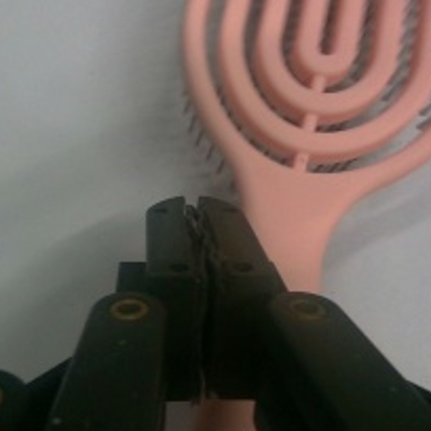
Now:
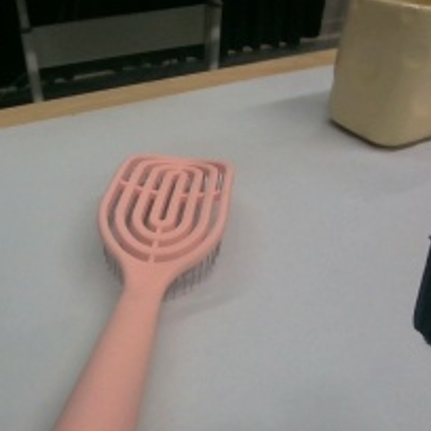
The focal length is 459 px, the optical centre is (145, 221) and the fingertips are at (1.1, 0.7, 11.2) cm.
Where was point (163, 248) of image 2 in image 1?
[330, 135]
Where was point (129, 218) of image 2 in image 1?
[253, 45]
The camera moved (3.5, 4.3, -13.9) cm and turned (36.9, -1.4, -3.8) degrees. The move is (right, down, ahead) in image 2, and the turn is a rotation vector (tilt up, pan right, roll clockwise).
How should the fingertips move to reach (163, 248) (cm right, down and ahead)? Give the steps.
Match in image 1: (330, 135)
Lens distortion: small
Without the rotation = (330, 135) rotated by (-36.9, 1.4, 3.8) degrees = (359, 464)
Parallax in y = 464 - 248 = 216 px
Pixels from centre = 464 - 221 = 243 px
Depth = (focal length * move down - pixels from centre * move ahead) / parallax = (459 * 4.3 - 243 * (-13.9)) / 216 = (1973.7 - (-3377.7)) / 216 = 5351.4 / 216 = 24.8 cm
Right of the camera = (x - centre x) * depth / focal length = (163 - 145) * 24.8 / 459 = 1.0 cm
Down from the camera = (y - centre y) * depth / focal length = (248 - 221) * 24.8 / 459 = 1.5 cm
From the fingertips = (right, down, depth) - fingertips = (1.0, 1.5, 24.8) - (1.1, 0.7, 11.2) = (-0.1, 0.8, 13.6) cm
Between the fingers? no
